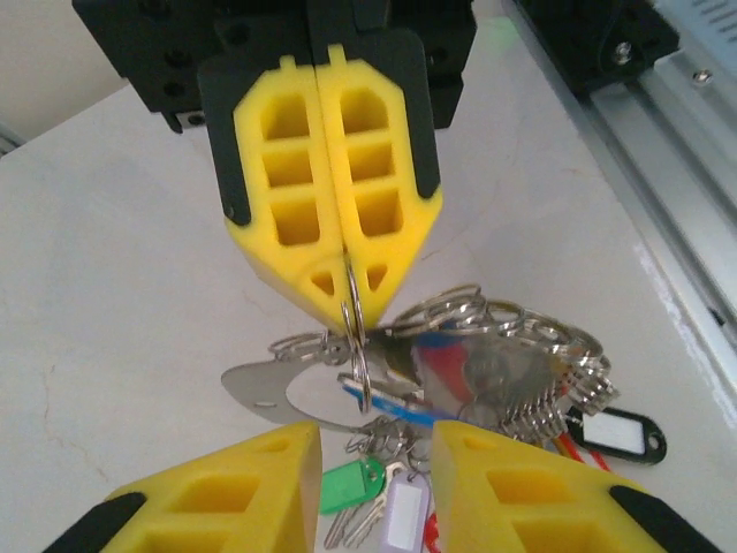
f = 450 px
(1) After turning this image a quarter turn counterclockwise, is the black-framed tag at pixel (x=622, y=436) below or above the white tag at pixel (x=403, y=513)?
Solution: Above.
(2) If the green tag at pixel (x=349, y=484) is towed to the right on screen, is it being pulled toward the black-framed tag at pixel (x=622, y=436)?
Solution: Yes.
